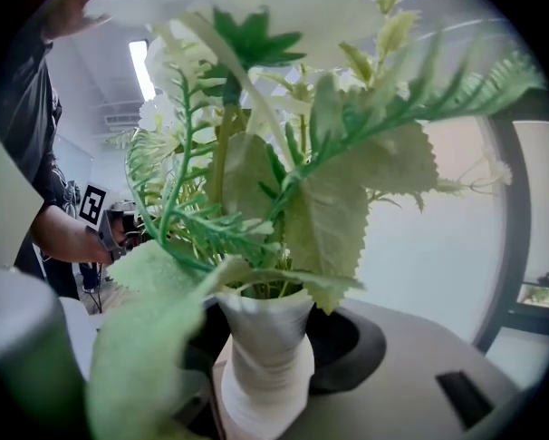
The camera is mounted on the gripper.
As seen in the photo, which lies farther from the camera: the surface at [390, 271] or the surface at [362, 273]?
Answer: The surface at [362, 273].
What's the depth of the surface at [365, 255] in this frame?
Answer: Approximately 696 mm.
How far is the surface at [393, 242] located from the surface at [365, 255]?
Answer: Approximately 177 mm.
How far are the surface at [375, 297] and the surface at [362, 273] from each other?
Answer: Approximately 155 mm.
